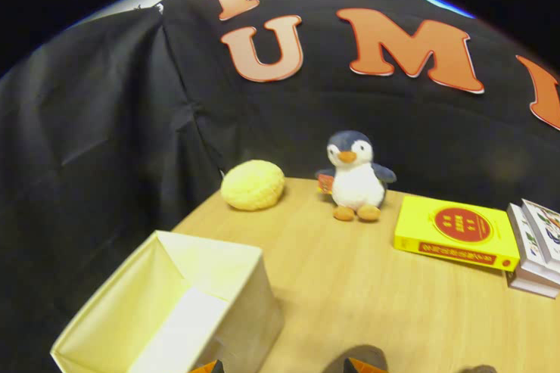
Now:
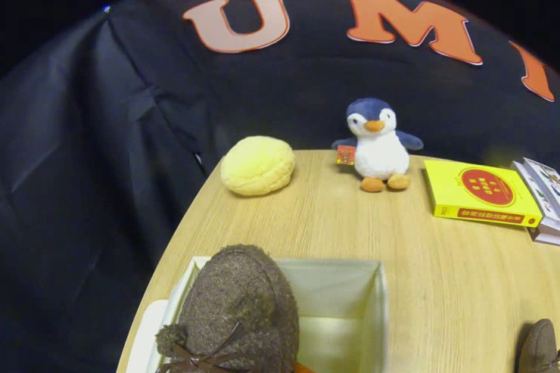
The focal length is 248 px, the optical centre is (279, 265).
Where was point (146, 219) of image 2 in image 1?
[166, 218]
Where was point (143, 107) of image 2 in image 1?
[183, 120]
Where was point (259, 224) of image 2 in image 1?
[237, 233]
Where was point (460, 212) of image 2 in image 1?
[421, 247]
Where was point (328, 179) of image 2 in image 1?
[310, 205]
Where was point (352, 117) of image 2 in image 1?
[329, 148]
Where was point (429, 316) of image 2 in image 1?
[346, 335]
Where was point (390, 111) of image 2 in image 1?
[365, 143]
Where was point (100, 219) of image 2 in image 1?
[124, 208]
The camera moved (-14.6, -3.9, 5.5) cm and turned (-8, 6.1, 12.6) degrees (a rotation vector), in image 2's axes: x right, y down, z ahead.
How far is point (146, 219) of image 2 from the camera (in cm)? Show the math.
Match in image 1: (166, 218)
Lens distortion: too large to triangulate
Estimated depth ~ 88.6 cm
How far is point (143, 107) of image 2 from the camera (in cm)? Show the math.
Match in image 1: (183, 120)
Lens distortion: too large to triangulate
Estimated depth ~ 60.5 cm
